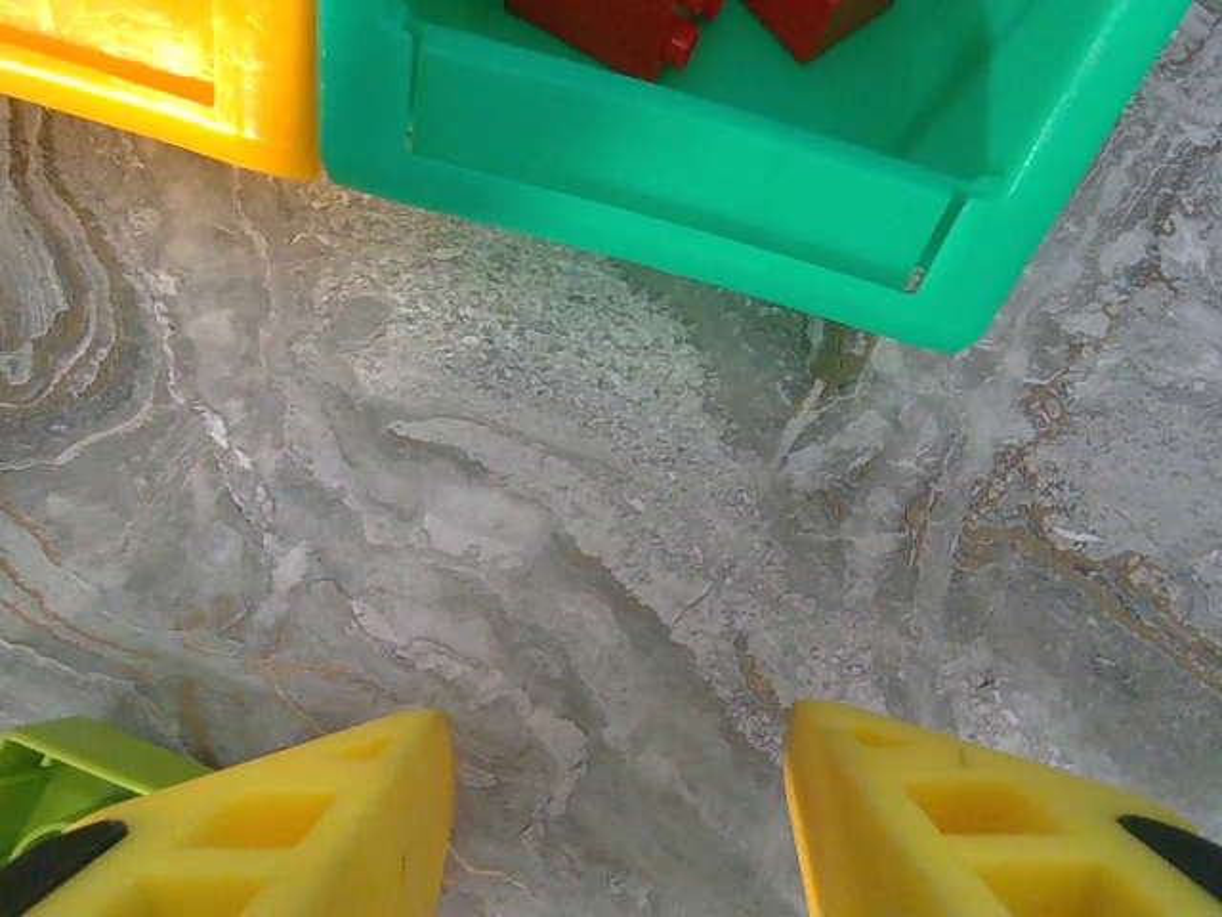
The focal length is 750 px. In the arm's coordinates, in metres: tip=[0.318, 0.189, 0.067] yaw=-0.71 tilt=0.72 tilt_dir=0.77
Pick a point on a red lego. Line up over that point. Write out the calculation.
Red lego: at (808, 27)
Where the gripper would land: (600, 717)
Offset right in the picture ≈ 0.047 m
Offset up in the picture ≈ 0.147 m
Picture right, in the arm's axes = (cos(yaw), sin(yaw)) = (cos(-0.71), sin(-0.71)) = (0.758, -0.652)
Picture up, in the arm's axes = (-sin(yaw), cos(yaw)) = (0.652, 0.758)
Move = offset right × picture right + offset up × picture up = 0.047 × (0.758, -0.652) + 0.147 × (0.652, 0.758) = (0.131, 0.081) m
Goal = tip + move = (0.318, 0.189) + (0.131, 0.081) = (0.449, 0.270) m
Distance to move = √(0.131² + 0.081²) = 0.154 m
Already lined up (within 0.02 m)? 0.154 ≥ 0.02, so no
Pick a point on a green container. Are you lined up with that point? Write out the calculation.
Green container: at (875, 186)
Where the gripper would land: (600, 717)
Offset right in the picture ≈ 0.043 m
Offset up in the picture ≈ 0.084 m
Picture right, in the arm's axes = (cos(yaw), sin(yaw)) = (cos(-0.71), sin(-0.71)) = (0.758, -0.652)
Picture up, in the arm's axes = (-sin(yaw), cos(yaw)) = (0.652, 0.758)
Move = offset right × picture right + offset up × picture up = 0.043 × (0.758, -0.652) + 0.084 × (0.652, 0.758) = (0.087, 0.036) m
Goal = tip + move = (0.318, 0.189) + (0.087, 0.036) = (0.405, 0.225) m
Distance to move = √(0.087² + 0.036²) = 0.094 m
Lined up (within 0.02 m)? 0.094 ≥ 0.02, so no
